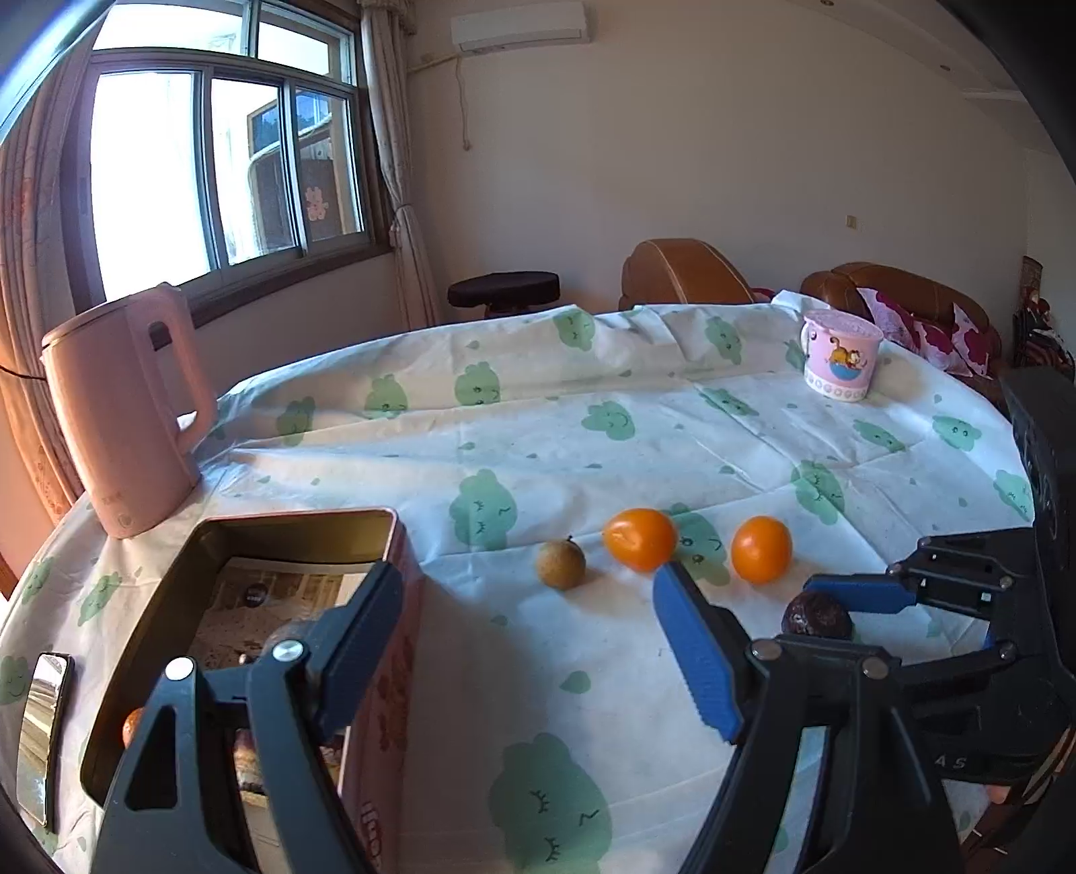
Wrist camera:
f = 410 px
### Which object, the dark round fruit at (816, 614) or the patterned cup, has more distance to the camera?
A. the patterned cup
B. the dark round fruit
A

### Is the small brown fruit at (562, 563) small enough across to fit a 1 cm opening?
A. Yes
B. No
B

